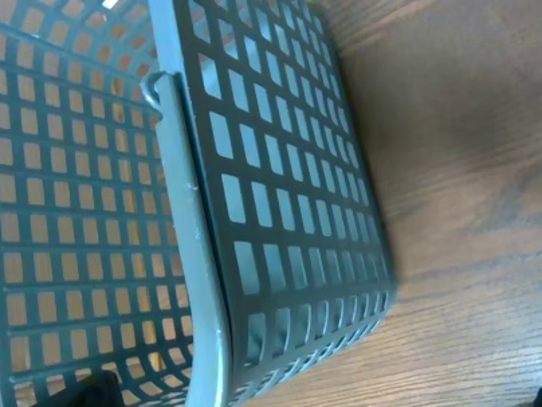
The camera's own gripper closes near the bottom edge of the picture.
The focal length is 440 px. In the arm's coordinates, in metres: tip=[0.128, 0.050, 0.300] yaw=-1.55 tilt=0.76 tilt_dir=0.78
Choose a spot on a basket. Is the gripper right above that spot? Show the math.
Basket: at (75, 274)
Spot straight below the gripper: (531, 308)
Error right in the picture ~ -0.293 m
Error up in the picture ~ 0.025 m
Picture right, in the arm's axes = (cos(yaw), sin(yaw)) = (cos(-1.55), sin(-1.55)) = (0.021, -1.000)
Picture up, in the arm's axes = (-sin(yaw), cos(yaw)) = (1.000, 0.021)
Move = error right * picture right + error up * picture up = -0.293 * (0.021, -1.000) + 0.025 * (1.000, 0.021) = (0.019, 0.294) m
Target = tip + move = (0.128, 0.050) + (0.019, 0.294) = (0.147, 0.344) m
Length of the move = sqrt(0.019**2 + 0.294**2) = 0.295 m
Lined up (within 0.02 m)? 0.295 >= 0.02, so no
